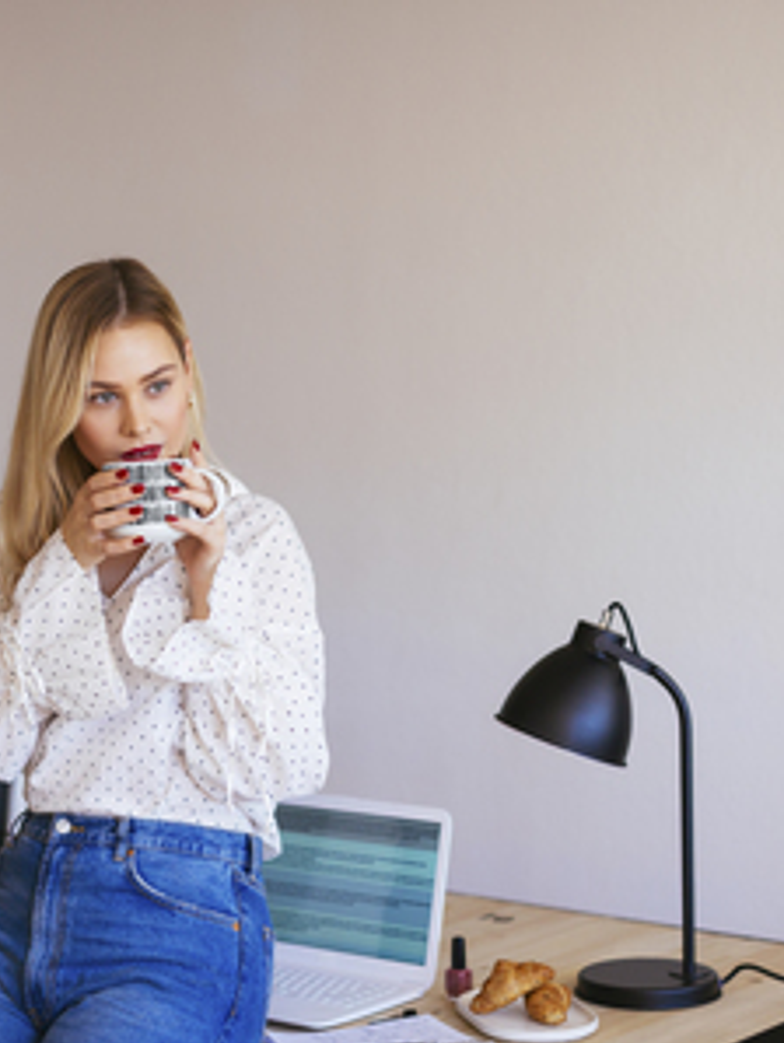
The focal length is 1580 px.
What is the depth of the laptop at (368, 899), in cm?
181.7
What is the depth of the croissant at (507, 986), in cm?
161.3
